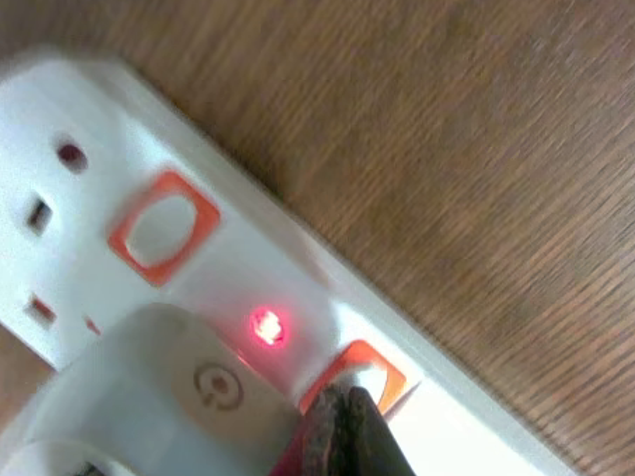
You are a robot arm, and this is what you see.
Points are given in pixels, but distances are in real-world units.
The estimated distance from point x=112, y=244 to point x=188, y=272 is 1.8 cm.
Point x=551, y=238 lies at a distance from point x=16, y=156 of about 12.1 cm.
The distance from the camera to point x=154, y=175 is 9.8 cm.
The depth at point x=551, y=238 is 10.2 cm.
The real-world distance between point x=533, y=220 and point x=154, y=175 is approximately 8.5 cm.
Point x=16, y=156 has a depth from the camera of 10.3 cm.
